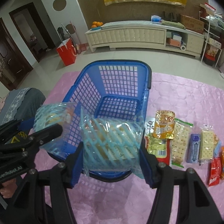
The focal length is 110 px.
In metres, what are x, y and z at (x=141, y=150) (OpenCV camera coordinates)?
(0.029, 0.036, 0.094)

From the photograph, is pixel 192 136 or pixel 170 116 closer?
pixel 192 136

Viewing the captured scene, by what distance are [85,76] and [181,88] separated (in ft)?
1.097

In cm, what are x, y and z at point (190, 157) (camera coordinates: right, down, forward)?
(20.0, 11.2, 19.3)

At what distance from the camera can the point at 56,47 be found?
2.418 meters

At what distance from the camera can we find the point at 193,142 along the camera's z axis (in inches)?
8.11

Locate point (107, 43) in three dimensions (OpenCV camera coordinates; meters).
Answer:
(-0.055, -1.015, 1.333)

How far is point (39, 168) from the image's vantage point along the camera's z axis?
0.274 m

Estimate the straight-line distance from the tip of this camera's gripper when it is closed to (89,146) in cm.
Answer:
3.6

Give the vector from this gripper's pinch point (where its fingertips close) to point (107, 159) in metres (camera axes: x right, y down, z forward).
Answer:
(-0.004, 0.003, -0.033)

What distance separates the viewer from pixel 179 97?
307mm

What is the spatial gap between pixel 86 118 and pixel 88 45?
6.842 ft

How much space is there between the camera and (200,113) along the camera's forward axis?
10.20 inches

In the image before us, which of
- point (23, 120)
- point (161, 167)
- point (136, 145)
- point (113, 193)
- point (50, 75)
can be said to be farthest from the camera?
point (50, 75)

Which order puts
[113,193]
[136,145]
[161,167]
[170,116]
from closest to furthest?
1. [161,167]
2. [136,145]
3. [113,193]
4. [170,116]

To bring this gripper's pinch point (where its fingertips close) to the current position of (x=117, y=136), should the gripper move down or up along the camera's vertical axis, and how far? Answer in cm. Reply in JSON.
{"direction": "up", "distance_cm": 1.9}

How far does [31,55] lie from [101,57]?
7.022 ft

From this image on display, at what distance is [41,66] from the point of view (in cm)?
189.8

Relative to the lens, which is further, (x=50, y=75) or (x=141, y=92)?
(x=50, y=75)

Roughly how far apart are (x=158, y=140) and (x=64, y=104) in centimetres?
23.2

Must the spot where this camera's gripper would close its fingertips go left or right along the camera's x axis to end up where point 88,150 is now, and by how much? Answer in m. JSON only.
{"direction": "left", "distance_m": 0.023}

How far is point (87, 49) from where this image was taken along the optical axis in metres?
1.653

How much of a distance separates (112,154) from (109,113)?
239mm

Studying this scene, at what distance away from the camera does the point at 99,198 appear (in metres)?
0.201

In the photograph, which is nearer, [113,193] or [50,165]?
[113,193]

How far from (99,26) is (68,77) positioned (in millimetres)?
1233

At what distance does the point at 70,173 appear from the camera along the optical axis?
0.064m
